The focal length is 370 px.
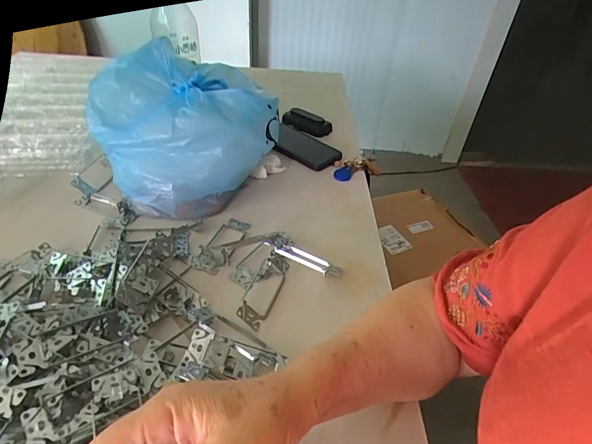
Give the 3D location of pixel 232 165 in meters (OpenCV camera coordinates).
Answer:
(-0.093, -0.083, 0.543)

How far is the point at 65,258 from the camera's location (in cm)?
43.6

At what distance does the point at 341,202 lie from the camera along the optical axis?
0.593 meters

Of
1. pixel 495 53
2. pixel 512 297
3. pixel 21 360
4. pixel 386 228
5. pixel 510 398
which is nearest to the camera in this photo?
pixel 510 398

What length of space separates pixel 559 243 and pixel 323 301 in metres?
0.249

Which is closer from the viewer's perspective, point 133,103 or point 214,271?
point 214,271

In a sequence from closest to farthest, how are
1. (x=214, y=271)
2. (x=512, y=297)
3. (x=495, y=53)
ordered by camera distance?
(x=512, y=297) < (x=214, y=271) < (x=495, y=53)

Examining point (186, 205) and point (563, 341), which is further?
point (186, 205)

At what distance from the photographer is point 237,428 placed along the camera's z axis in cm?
21.0

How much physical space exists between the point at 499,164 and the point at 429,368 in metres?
2.143

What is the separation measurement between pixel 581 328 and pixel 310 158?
57.5 centimetres

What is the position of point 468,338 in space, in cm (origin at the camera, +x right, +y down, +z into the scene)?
(15.6, 10.6, 33.8)

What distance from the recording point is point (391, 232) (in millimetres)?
1104

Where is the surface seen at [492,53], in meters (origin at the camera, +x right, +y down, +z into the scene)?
(0.802, -0.690, 1.516)

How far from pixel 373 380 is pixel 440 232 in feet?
2.943

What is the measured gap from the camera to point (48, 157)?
560mm

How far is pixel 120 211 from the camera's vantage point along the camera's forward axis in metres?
0.535

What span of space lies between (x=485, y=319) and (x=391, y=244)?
754mm

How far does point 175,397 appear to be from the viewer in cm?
21.9

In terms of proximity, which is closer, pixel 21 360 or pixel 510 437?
pixel 510 437

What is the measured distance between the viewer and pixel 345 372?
0.284m

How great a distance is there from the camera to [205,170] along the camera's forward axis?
1.694ft

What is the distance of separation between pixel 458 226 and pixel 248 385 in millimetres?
1028
